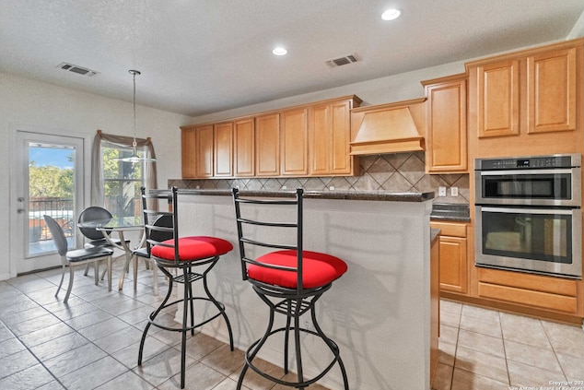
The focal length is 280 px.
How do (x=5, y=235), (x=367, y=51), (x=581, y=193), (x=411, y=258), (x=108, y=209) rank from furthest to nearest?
(x=108, y=209), (x=5, y=235), (x=367, y=51), (x=581, y=193), (x=411, y=258)

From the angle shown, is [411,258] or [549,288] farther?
[549,288]

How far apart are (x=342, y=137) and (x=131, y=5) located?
8.74ft

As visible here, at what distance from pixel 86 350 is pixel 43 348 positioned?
348 millimetres

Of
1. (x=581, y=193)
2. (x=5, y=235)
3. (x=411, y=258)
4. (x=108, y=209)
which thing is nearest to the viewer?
(x=411, y=258)

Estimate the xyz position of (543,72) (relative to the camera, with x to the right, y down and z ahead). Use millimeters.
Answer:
(2244, -1091, 2491)

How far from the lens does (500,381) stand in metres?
1.75

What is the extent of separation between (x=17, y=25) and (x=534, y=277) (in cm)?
522

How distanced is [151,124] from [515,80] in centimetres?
543

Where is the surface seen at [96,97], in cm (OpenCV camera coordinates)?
(-317, -158, 455)

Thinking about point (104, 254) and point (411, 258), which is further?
point (104, 254)

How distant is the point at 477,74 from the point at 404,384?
2.84 metres

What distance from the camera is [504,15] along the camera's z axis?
2.42m

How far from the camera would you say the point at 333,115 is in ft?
12.9

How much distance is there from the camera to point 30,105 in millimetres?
3915

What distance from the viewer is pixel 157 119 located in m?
5.40

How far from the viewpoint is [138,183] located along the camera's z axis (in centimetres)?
518

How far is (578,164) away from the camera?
2.33 metres

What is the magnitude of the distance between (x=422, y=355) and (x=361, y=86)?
356 centimetres

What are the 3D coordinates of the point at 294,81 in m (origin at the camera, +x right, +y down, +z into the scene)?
(0.03, -1.61, 3.99)

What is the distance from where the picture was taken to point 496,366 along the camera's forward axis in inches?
74.3

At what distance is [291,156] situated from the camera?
437cm
